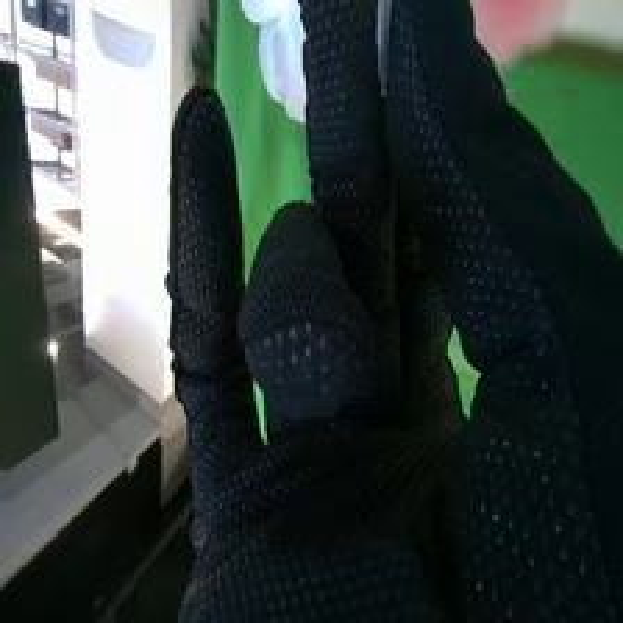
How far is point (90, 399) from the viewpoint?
3230 mm

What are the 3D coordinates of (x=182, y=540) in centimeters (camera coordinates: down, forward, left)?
(127.5, 304.6, 129.2)

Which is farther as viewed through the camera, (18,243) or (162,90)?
(162,90)

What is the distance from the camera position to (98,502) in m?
2.685

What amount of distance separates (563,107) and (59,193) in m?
5.357

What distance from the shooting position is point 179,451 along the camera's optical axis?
3.458 metres

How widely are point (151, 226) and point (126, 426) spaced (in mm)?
1165

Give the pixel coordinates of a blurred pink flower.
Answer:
[518,20]

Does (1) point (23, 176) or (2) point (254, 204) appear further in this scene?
(2) point (254, 204)

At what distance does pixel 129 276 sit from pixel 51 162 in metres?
2.178

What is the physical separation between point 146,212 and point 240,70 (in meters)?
2.570

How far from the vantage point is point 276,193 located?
0.777 metres

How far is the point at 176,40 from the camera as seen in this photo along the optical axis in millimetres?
2599

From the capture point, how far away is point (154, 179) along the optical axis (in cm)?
283.7

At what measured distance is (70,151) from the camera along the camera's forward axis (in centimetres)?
400.0

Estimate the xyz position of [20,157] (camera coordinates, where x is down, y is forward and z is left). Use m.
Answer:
(-0.132, 0.482, 0.454)

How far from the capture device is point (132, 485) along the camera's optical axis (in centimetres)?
296.3

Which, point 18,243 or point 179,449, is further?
point 179,449
